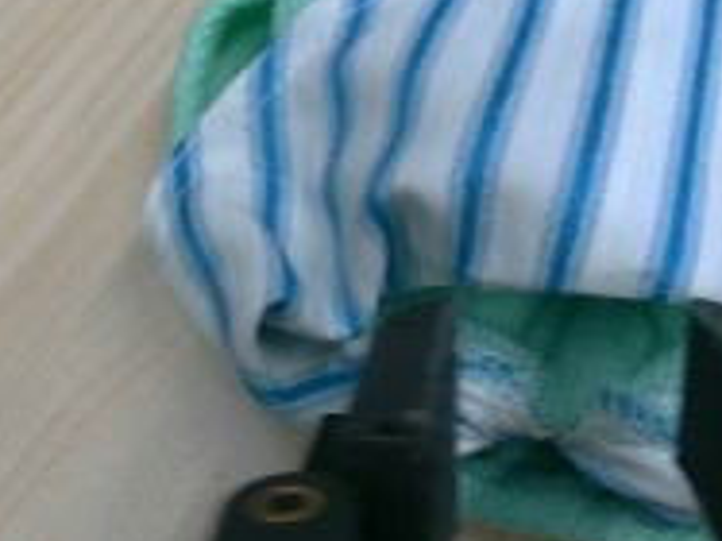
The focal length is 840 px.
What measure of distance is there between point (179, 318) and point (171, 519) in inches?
1.35

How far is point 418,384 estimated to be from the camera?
0.078 m

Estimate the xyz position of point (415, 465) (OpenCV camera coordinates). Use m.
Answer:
(0.005, 0.016, 0.070)

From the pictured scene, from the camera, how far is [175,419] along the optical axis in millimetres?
146

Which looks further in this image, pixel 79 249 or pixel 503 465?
pixel 79 249

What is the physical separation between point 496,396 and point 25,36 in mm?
122

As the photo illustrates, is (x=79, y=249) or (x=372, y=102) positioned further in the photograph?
(x=79, y=249)

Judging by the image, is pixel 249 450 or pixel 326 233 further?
pixel 249 450

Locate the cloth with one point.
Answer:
(685, 144)

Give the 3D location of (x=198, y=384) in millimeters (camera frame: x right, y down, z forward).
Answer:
(-27, 20, 148)

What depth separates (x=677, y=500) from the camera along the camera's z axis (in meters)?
0.113

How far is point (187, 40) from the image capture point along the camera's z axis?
0.170m

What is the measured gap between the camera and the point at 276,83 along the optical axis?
113mm

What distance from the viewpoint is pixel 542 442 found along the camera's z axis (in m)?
0.129

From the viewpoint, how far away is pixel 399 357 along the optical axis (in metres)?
0.083

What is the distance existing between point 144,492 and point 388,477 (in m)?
0.083

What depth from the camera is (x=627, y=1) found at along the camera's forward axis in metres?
0.127

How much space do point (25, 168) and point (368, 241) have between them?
9.3cm
